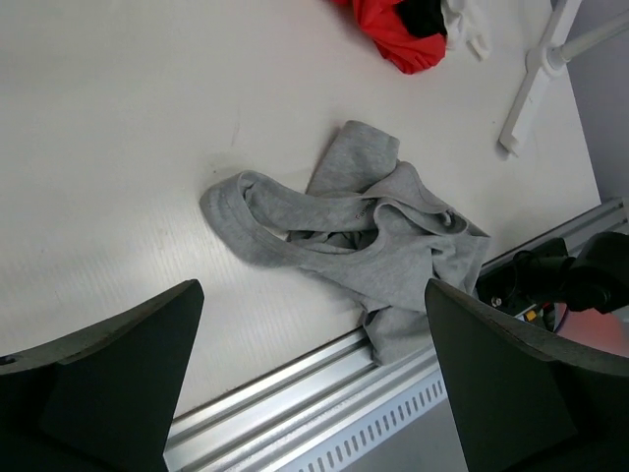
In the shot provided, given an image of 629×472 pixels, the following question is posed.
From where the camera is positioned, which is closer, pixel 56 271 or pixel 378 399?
pixel 56 271

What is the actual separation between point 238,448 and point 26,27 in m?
0.40

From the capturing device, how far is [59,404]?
0.07 meters

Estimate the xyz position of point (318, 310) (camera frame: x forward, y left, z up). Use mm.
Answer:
(408, -2, -72)

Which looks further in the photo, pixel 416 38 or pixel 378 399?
pixel 416 38

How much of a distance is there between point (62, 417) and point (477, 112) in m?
0.58

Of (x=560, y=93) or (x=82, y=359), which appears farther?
(x=560, y=93)

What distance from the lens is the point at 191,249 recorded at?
355 millimetres

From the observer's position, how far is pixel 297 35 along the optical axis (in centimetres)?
41.9

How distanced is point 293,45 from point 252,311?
0.29 meters

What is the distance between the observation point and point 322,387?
40.3cm

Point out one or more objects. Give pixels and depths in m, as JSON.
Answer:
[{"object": "metal rail", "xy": [325, 392], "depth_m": 0.403}]

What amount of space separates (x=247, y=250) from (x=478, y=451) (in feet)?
0.96

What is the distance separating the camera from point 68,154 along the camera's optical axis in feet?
1.04

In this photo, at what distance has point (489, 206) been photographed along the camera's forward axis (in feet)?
1.77

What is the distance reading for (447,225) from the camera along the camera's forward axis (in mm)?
422

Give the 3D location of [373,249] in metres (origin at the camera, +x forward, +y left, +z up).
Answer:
(0.363, -0.053, -0.007)

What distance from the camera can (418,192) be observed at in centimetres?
44.0
